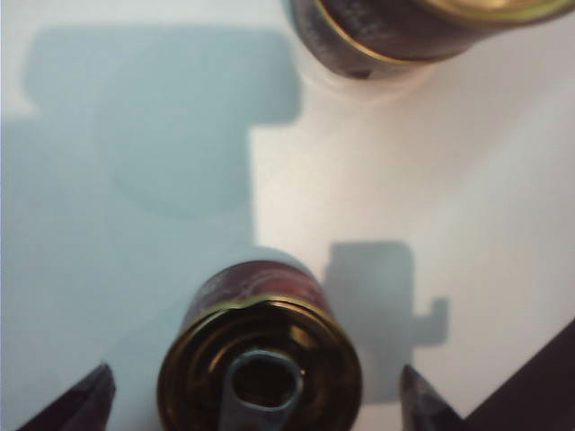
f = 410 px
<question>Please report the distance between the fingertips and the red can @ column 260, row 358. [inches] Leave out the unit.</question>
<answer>0.5</answer>
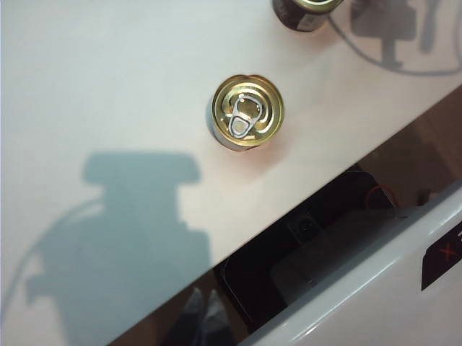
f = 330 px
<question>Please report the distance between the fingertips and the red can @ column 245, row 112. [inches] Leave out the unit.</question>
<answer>6.7</answer>
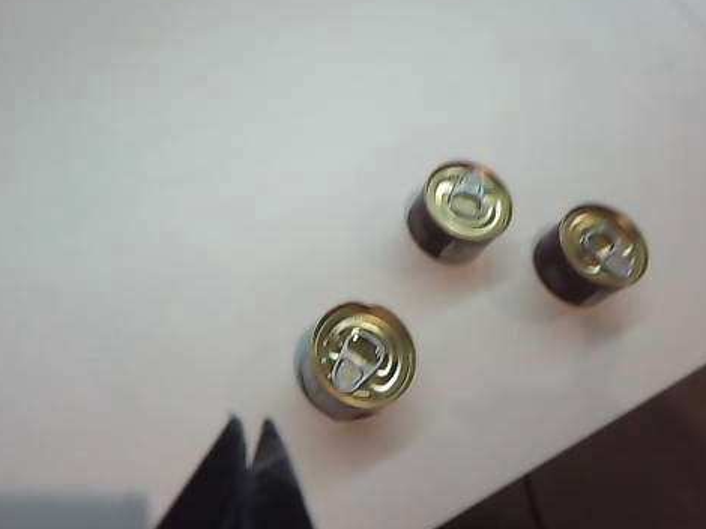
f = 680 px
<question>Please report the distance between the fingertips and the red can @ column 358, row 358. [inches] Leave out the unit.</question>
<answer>9.9</answer>
